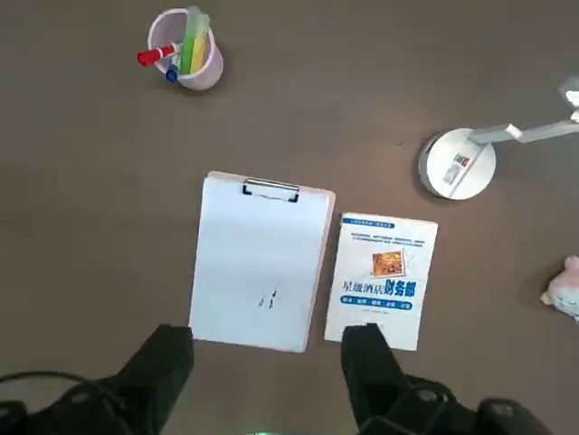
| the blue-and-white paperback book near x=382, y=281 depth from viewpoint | 628 mm |
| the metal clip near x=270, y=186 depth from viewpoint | 598 mm |
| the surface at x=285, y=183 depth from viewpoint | 605 mm |
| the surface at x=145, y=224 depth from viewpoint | 611 mm |
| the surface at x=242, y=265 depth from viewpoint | 624 mm |
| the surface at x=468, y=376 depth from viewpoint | 684 mm |
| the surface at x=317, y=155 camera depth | 599 mm |
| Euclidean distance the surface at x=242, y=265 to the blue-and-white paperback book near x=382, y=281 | 253 mm |
